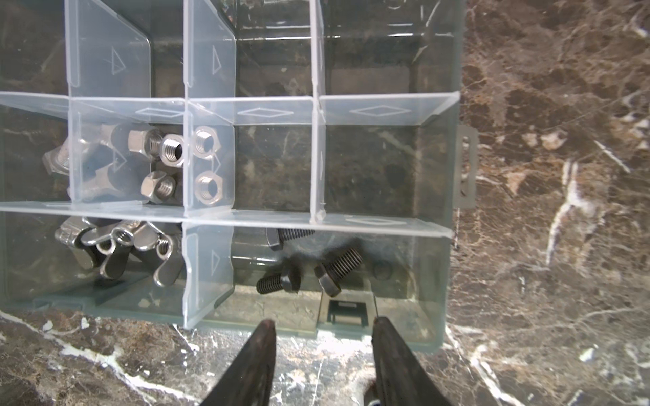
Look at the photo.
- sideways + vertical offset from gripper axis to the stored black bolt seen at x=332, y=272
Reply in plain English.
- It's 1 cm right and 3 cm down.
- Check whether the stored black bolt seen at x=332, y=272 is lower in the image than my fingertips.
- No.
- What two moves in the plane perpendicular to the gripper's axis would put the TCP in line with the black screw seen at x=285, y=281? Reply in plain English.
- Move the gripper 3 cm left and 3 cm down.
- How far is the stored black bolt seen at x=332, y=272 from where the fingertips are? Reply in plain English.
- Approximately 7 cm.
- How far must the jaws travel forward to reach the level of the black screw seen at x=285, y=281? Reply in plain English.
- Looks like 6 cm.
